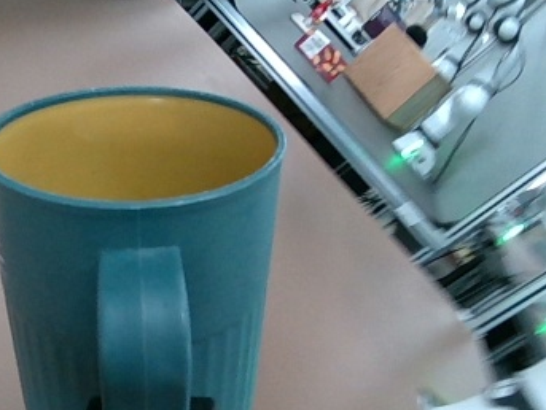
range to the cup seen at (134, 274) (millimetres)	124
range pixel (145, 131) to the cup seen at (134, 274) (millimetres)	79
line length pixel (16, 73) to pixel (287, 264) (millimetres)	484
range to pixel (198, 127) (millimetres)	194
